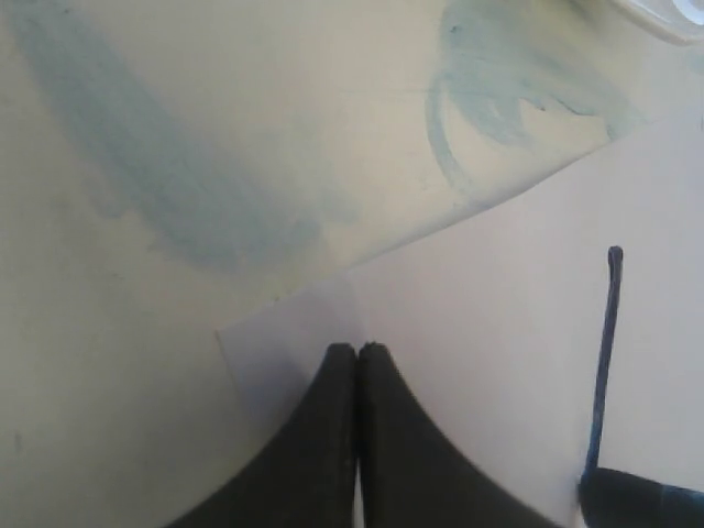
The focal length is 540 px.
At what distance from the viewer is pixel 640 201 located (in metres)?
0.21

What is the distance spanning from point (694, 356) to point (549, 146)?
112mm

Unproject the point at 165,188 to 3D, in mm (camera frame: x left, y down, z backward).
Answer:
(36, -10, -107)

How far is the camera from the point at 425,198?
14.8 centimetres

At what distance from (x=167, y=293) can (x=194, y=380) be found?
1.8 cm

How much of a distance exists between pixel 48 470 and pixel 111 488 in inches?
0.43

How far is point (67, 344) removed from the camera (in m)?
0.09

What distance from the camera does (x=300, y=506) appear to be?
0.205 ft

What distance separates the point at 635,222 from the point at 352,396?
163 millimetres

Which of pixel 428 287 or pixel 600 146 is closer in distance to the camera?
pixel 428 287

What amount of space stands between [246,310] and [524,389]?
0.09 metres

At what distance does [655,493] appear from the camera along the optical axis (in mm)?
156

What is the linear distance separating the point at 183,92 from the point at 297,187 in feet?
0.10

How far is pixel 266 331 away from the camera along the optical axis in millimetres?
115

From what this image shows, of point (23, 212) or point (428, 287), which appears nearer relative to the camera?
point (23, 212)

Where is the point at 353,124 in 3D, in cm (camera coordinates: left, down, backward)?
(-0.1, -2.9, -13.7)

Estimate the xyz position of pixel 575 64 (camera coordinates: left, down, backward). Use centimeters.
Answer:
(-8.4, -6.5, -20.2)

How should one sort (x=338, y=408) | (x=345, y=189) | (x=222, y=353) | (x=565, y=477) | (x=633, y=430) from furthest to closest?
(x=633, y=430), (x=565, y=477), (x=345, y=189), (x=222, y=353), (x=338, y=408)

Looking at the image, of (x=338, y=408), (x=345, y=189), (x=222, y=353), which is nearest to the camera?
(x=338, y=408)

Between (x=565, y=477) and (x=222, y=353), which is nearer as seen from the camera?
(x=222, y=353)

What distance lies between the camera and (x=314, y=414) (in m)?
0.09

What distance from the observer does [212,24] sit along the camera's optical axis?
0.12 m

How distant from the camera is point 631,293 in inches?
7.89
